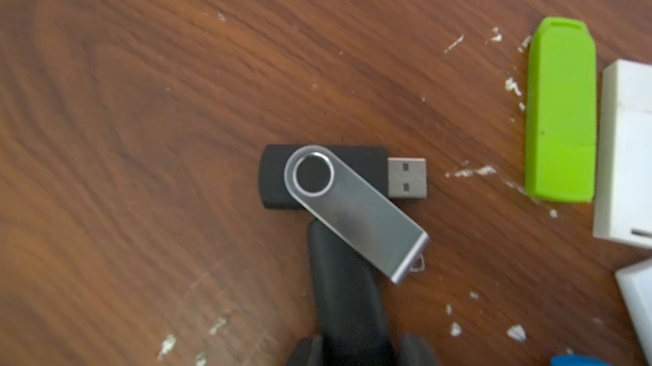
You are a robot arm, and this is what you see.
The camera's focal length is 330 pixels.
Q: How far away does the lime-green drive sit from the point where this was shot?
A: Maybe 110 millimeters.
